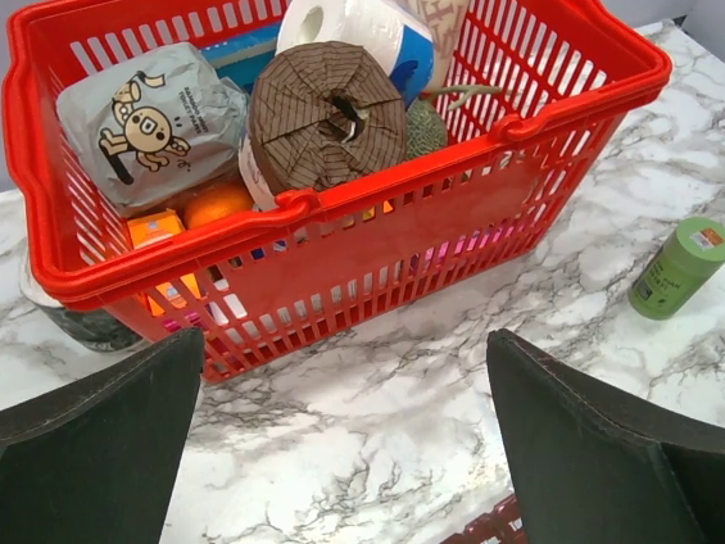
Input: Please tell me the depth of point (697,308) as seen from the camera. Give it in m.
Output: ~0.517 m
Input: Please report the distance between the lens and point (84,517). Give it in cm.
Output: ~8.7 cm
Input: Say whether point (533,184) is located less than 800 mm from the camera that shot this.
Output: yes
